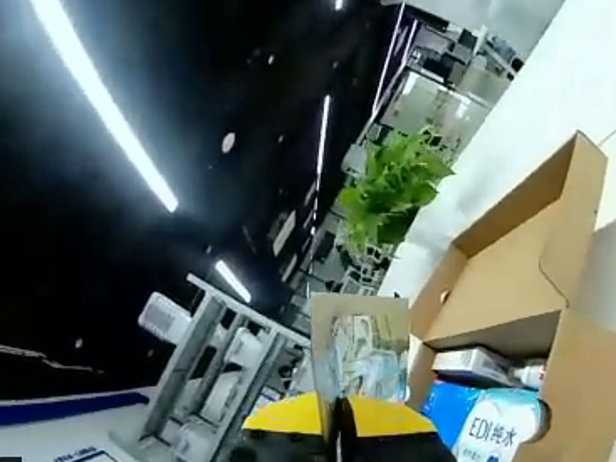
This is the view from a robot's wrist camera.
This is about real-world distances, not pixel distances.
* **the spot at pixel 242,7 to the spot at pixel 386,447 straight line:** 3.1 m
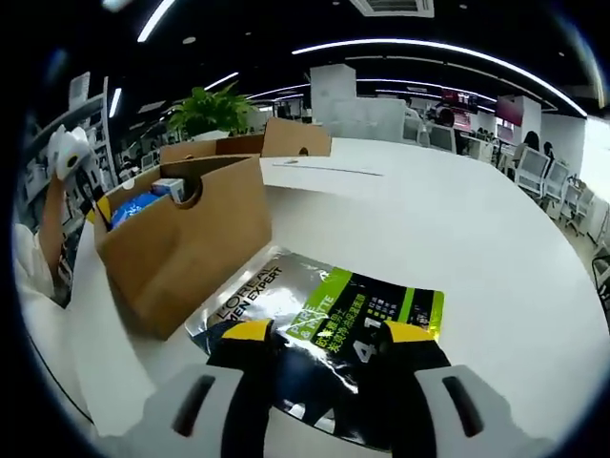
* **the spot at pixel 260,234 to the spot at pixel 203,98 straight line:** 0.7 m
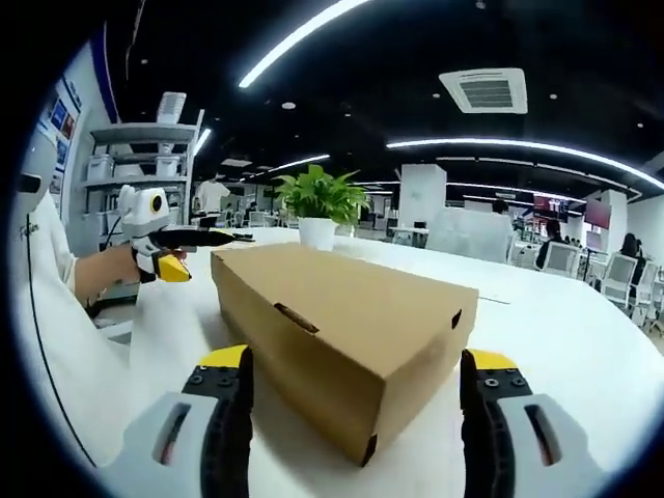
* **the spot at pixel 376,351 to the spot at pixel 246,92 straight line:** 3.4 m
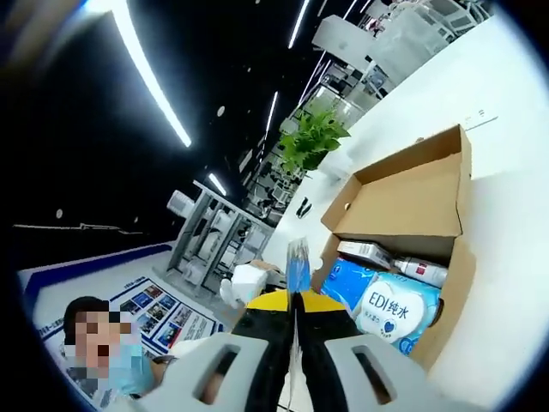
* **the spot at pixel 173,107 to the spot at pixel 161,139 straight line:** 0.5 m
